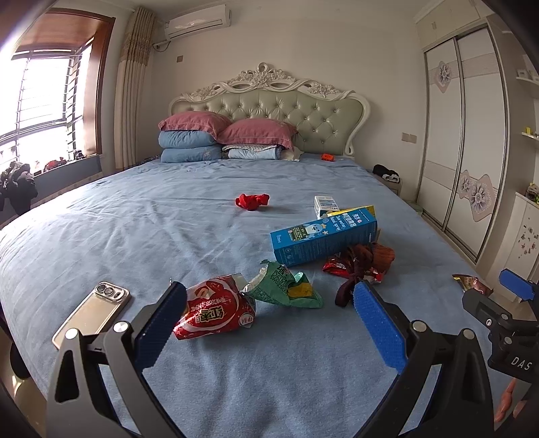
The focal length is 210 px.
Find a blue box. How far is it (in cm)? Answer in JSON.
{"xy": [307, 242], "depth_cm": 31.4}
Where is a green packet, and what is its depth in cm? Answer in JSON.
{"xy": [276, 285], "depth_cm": 23.4}
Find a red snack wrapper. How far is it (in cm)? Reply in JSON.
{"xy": [216, 308], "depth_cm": 21.0}
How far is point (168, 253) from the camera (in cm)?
36.6
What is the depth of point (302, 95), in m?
1.72
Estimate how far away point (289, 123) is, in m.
1.84
